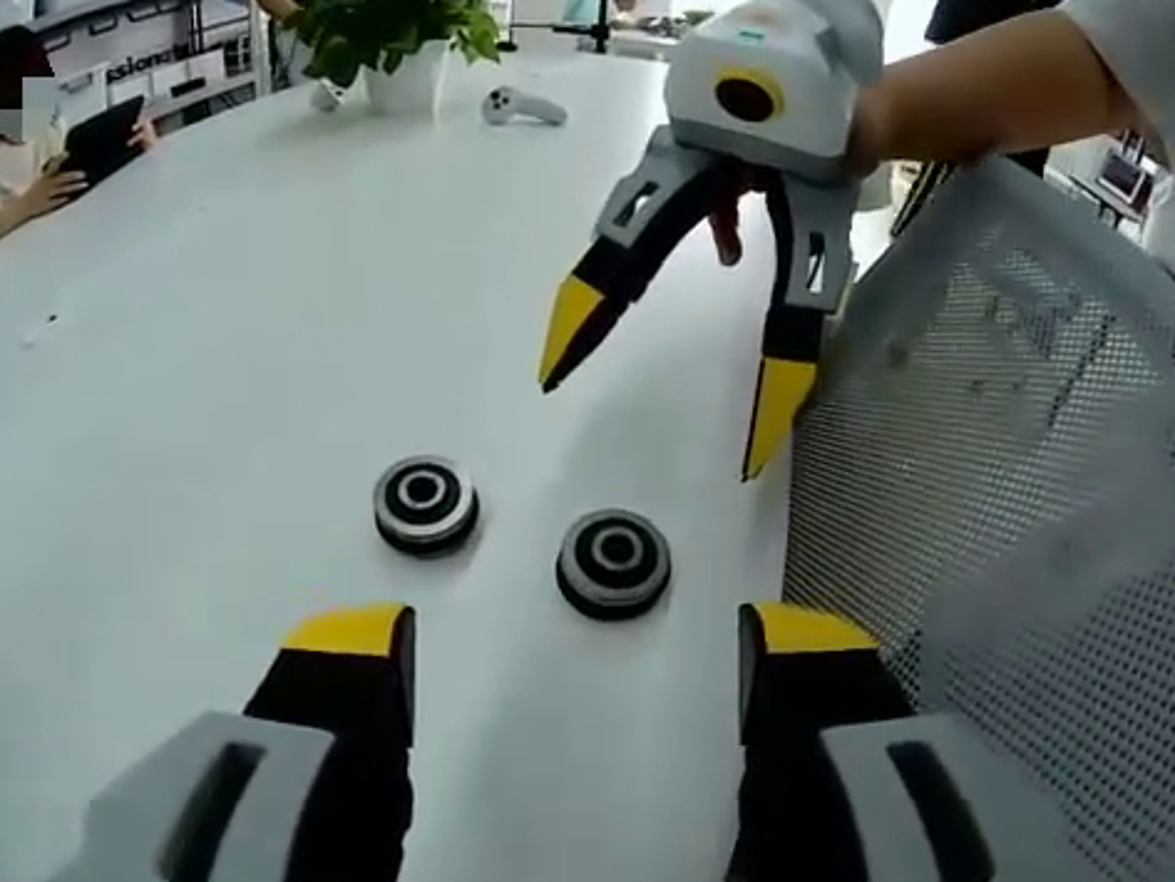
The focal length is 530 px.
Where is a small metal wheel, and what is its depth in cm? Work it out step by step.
Location: (614, 562)
Edges: (557, 565), (669, 565)
Apparent size = 669 − 557 = 112 px
Real size ≈ 4.3 cm
Distance from the camera = focal length × real size / apparent size = 530 × 4.3 / 112 = 20.3 cm
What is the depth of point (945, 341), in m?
0.239
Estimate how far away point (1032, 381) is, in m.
0.175
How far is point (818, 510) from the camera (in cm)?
25.9
